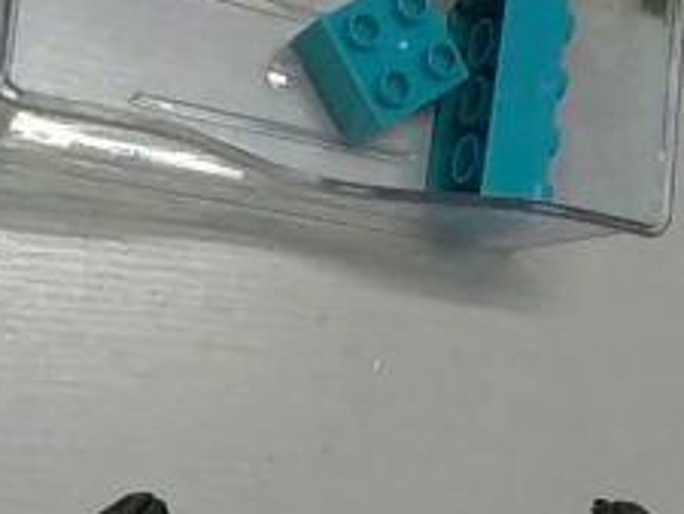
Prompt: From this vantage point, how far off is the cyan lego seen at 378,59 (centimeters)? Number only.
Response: 30.3

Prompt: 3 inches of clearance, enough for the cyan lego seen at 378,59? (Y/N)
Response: Y

